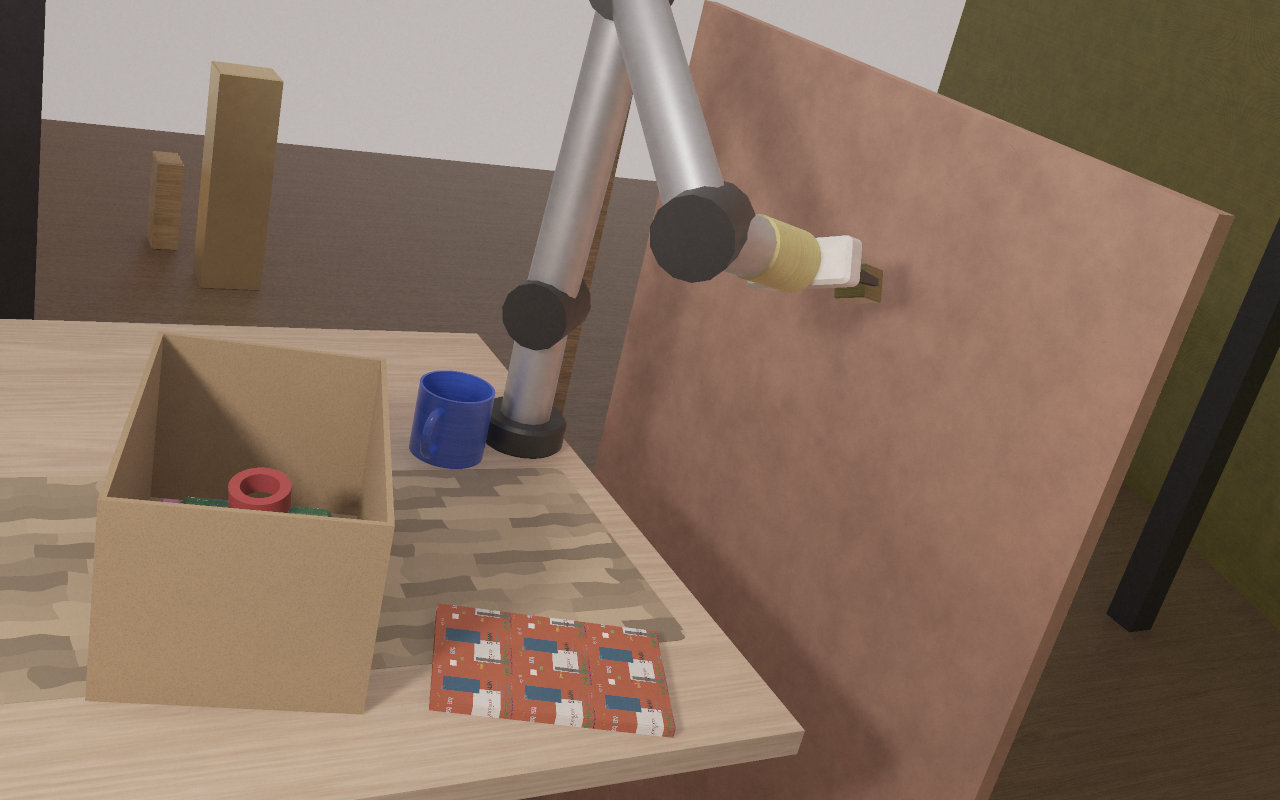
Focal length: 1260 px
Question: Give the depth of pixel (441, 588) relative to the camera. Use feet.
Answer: 3.8

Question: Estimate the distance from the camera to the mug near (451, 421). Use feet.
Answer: 4.4

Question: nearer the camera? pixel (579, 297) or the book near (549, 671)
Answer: book near (549, 671)

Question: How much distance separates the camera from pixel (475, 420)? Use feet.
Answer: 4.5

